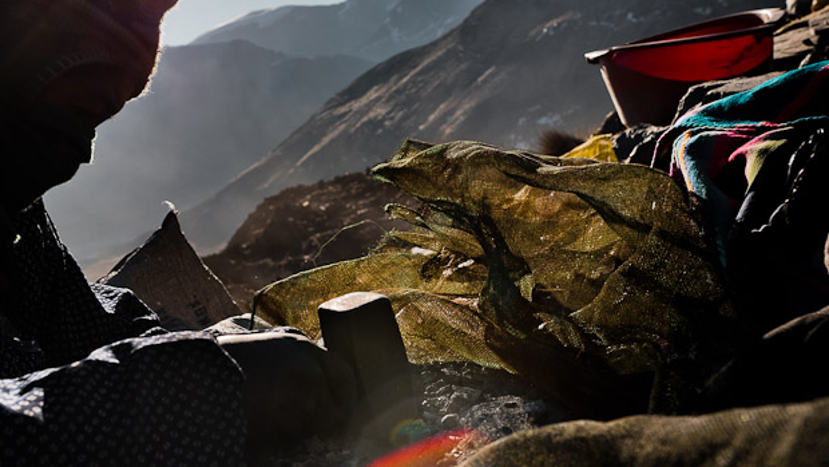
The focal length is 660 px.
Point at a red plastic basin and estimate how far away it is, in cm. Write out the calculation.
Position in the image: (683, 62)
Edge pixels: (611, 91), (782, 16)
Apparent size = sqrt((782 - 611)^2 + (91 - 16)^2) = 187 px
True size ≈ 34.4 cm
Depth = focal length * true size / apparent size = 660 * 34.4 / 187 = 121.4 cm
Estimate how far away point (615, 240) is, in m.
0.622
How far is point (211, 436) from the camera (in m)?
0.548
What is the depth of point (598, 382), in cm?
61.3
